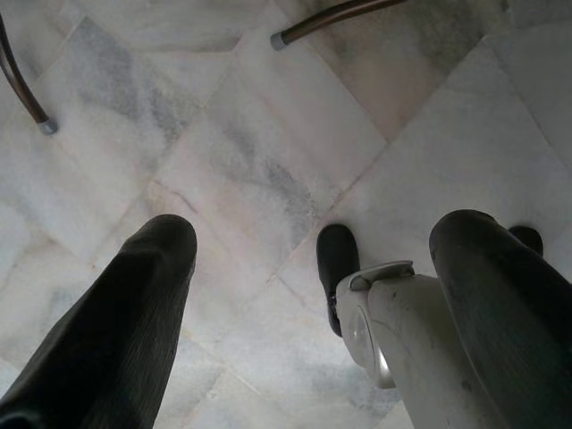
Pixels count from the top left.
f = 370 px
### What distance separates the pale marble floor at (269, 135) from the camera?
61.4 cm

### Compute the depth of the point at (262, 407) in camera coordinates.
64.3 cm

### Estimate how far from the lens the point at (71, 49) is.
62.1 cm

